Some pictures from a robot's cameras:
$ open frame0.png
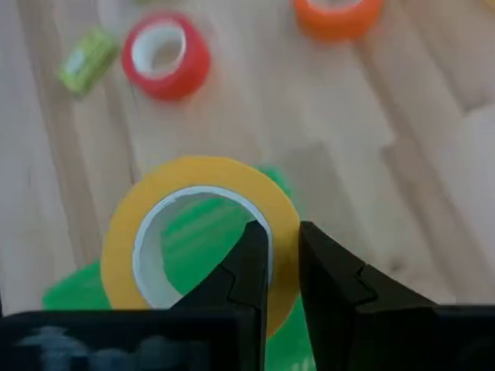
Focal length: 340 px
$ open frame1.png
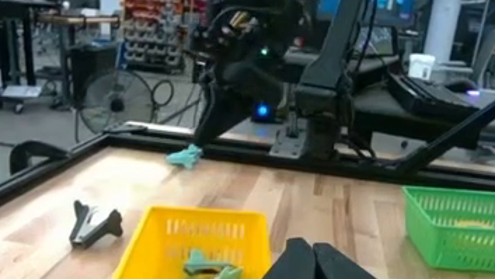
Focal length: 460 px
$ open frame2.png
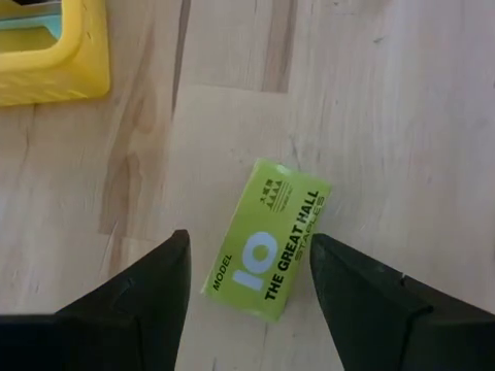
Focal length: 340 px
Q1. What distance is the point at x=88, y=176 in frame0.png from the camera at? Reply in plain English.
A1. Roughly 26.9 centimetres from the viewpoint.

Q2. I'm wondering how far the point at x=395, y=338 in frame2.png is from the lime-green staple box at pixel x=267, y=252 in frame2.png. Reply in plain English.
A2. 5.9 centimetres

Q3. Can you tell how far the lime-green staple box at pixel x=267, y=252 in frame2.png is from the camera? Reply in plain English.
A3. It's 12.0 centimetres away.

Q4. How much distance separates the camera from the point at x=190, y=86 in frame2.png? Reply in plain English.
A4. About 14.4 centimetres.

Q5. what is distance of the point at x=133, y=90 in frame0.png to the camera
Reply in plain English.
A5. It's 27.2 centimetres away.

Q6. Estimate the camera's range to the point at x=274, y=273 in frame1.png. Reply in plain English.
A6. I'd estimate 8.4 centimetres.

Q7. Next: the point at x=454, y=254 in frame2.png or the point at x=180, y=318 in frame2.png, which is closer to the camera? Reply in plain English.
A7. It looks like the point at x=180, y=318 in frame2.png is nearer.

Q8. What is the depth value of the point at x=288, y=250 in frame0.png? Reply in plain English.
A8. It's about 10.3 centimetres away.

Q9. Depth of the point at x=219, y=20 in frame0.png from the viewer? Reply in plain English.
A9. Depth: 26.4 centimetres.

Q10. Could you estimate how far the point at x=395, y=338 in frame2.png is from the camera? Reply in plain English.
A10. Around 6.5 centimetres.

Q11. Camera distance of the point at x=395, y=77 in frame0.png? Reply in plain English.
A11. Somewhere near 22.5 centimetres.

